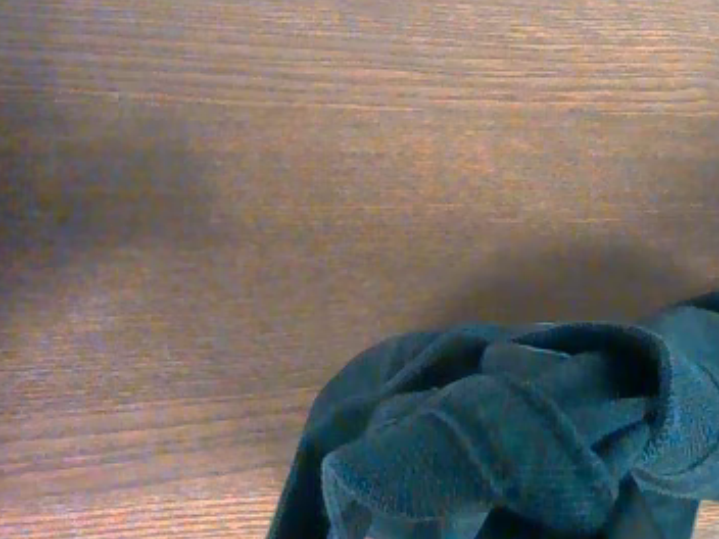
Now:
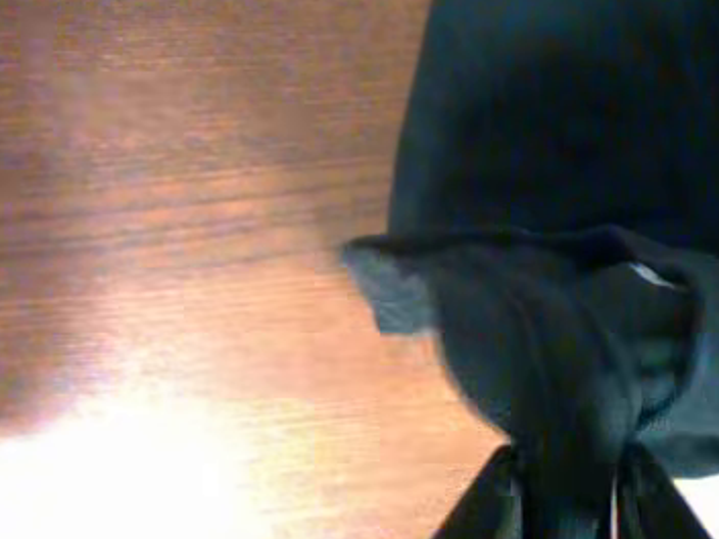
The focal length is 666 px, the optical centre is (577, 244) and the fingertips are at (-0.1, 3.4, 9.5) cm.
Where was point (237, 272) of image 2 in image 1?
[114, 498]
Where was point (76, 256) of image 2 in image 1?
out of view
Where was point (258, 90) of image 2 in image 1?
[179, 340]
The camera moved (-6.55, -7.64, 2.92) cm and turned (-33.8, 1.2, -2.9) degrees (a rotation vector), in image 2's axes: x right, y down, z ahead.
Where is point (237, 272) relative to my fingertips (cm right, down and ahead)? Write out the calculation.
Same point in image 1: (114, 498)
Lens distortion: small
Without the rotation = (114, 498) rotated by (33.8, -1.2, 2.9) degrees = (106, 68)
Disparity in y = 68 - 272 = -204 px
Pixels from centre = 68 - 244 = -176 px
Depth = (focal length * move down - pixels from centre * move ahead) / disparity = (666 * (-7.64) - (-176) * 2.92) / (-204) = (-5088.24 - (-513.92)) / (-204) = -4574.32 / (-204) = 22.4 cm
Right of the camera = (x - centre x) * depth / focal length = (237 - 577) * 22.4 / 666 = -11.4 cm
Down from the camera = (y - centre y) * depth / focal length = (272 - 244) * 22.4 / 666 = 0.9 cm
From the fingertips = (right, down, depth) - fingertips = (-11.4, 0.9, 22.4) - (-0.1, 3.4, 9.5) = (-11.3, -2.5, 12.9) cm
Between the fingers? no
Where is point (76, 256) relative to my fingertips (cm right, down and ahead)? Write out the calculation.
Same point in image 1: out of view, so can't triangulate
Estimated depth ~ 21.5 cm
Right of the camera ~ -16.4 cm
Down from the camera ~ 0.4 cm
From the fingertips = (right, down, depth) - fingertips = (-16.4, 0.4, 21.5) - (-0.1, 3.4, 9.5) = (-16.3, -3.0, 12.0) cm
Between the fingers? no
